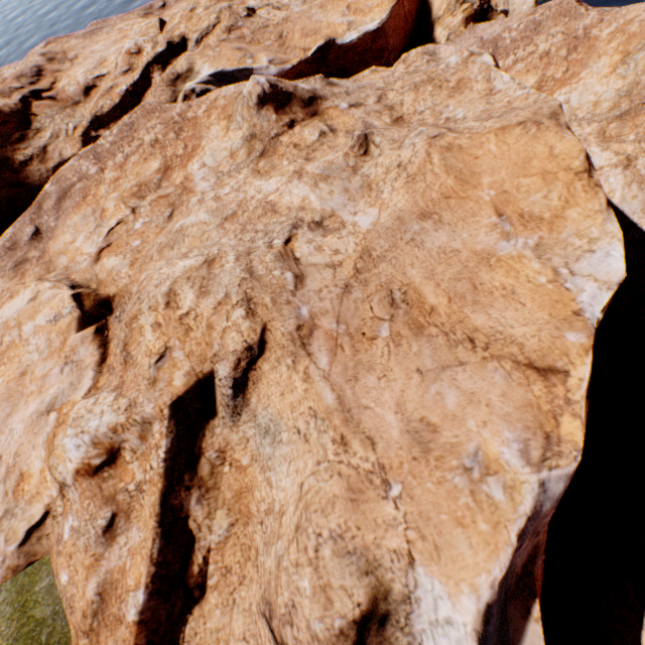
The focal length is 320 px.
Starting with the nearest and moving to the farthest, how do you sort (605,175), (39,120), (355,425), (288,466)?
1. (355,425)
2. (288,466)
3. (605,175)
4. (39,120)

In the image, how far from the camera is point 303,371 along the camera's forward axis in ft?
40.3

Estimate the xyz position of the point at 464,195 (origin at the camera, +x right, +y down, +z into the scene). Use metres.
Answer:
(6.48, -5.83, 14.75)

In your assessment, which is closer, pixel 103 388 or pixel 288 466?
pixel 288 466

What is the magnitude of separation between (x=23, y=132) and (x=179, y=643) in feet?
150

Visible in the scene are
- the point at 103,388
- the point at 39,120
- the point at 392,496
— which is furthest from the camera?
the point at 39,120

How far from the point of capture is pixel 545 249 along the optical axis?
13.3 m

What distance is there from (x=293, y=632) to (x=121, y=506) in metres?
7.84

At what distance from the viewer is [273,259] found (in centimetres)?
1492

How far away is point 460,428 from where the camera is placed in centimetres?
1046

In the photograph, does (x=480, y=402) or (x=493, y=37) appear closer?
(x=480, y=402)

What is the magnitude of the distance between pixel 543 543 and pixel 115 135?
35449 millimetres

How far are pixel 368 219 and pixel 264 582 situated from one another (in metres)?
15.3

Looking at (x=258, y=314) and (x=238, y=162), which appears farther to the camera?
(x=238, y=162)

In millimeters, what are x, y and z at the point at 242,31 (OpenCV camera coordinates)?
(-8548, -31019, 34406)

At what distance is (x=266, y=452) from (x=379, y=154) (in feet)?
55.9

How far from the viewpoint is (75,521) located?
12500 mm

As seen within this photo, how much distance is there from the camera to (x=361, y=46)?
101 feet

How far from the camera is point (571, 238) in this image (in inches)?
520

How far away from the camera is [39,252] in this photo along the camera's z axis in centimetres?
2214

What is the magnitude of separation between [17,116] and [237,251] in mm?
37321

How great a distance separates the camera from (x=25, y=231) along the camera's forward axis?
2297 cm

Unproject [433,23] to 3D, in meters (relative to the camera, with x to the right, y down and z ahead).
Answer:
(11.62, -31.18, 33.66)
